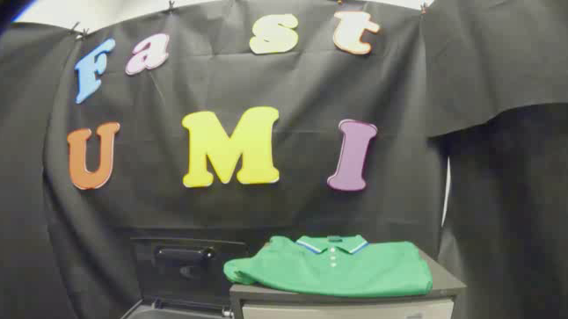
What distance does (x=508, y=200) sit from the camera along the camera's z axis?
2.022ft

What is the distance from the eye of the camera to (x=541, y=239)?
0.47m

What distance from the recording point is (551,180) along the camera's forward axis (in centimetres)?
46.3

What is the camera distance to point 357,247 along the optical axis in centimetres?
56.7

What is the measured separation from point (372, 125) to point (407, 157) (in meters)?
0.20

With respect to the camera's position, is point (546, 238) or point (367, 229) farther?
point (367, 229)

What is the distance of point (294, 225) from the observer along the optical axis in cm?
103.0

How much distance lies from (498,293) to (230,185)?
98.4cm

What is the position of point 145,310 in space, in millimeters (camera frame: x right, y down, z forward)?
(-421, 431, 637)

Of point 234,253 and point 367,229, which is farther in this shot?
point 367,229

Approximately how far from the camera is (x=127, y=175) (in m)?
1.06

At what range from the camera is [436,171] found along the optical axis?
95.5 centimetres

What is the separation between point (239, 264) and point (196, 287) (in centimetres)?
31.1

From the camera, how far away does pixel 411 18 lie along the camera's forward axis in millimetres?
1076

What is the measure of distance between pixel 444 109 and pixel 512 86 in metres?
0.35

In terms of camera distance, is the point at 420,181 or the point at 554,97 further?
the point at 420,181

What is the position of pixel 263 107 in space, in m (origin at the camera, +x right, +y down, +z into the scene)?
(-0.083, -0.223, 1.065)
